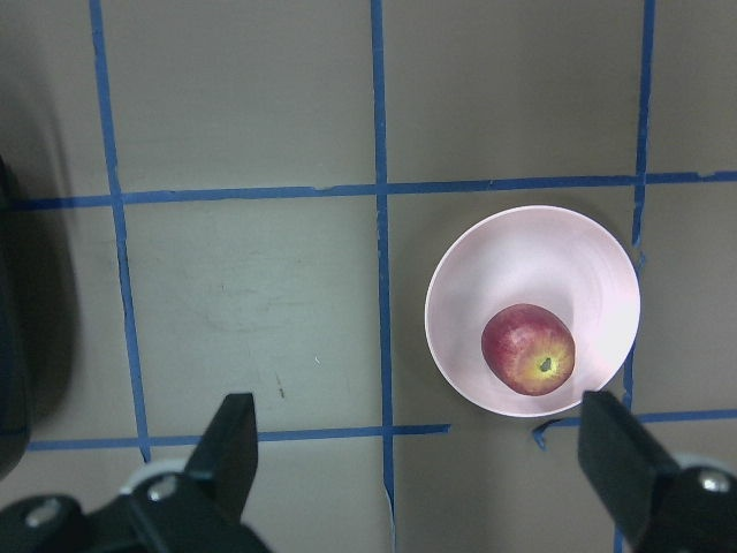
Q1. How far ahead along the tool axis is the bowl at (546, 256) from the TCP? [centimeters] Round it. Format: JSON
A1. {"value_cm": 35}

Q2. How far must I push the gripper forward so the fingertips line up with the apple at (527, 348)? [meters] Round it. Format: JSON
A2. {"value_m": 0.28}

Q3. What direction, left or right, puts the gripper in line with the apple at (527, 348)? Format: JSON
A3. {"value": "right"}

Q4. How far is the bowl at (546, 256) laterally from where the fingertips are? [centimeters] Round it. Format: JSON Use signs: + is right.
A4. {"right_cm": 14}

